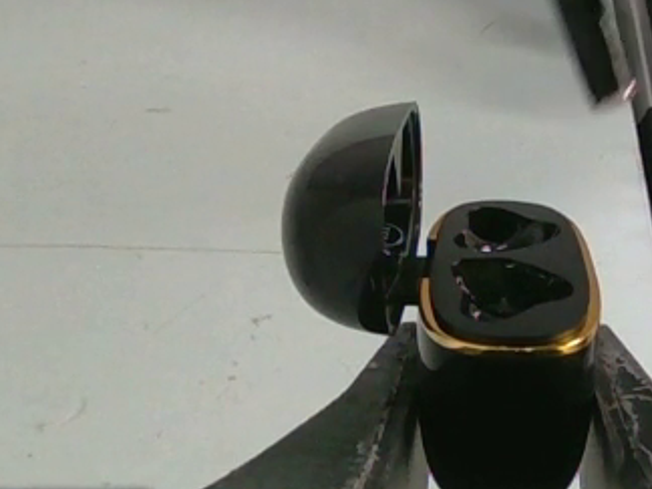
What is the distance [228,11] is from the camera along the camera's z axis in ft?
1.397

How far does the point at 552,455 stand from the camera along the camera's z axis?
4.11 inches

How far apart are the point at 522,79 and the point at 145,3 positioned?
182mm

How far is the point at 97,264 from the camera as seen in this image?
1.167 ft

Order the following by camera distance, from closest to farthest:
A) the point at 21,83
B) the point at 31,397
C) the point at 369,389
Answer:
the point at 369,389
the point at 31,397
the point at 21,83

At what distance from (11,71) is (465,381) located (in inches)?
13.23

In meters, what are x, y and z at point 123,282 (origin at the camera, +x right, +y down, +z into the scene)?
(-0.074, 0.014, 0.353)

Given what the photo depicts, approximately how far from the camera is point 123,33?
1.346 feet

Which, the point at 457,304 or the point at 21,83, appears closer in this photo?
the point at 457,304

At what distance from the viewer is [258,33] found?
1.386 ft

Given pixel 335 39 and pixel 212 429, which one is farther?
pixel 335 39

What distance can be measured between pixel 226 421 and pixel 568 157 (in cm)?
20.5

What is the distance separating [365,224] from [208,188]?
28.2 centimetres

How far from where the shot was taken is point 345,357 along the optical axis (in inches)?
13.80

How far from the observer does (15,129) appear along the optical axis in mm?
379

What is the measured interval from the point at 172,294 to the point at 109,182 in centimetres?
5.5

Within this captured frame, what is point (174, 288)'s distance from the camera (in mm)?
355

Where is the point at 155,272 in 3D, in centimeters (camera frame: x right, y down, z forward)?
(-6.3, 1.1, 35.7)

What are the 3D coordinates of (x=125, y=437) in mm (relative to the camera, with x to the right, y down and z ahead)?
(-67, 67, 325)

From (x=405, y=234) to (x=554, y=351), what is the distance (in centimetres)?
2.4

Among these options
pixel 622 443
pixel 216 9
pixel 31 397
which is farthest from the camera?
pixel 216 9

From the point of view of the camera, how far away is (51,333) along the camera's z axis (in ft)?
1.116

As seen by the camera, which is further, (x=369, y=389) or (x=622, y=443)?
(x=369, y=389)
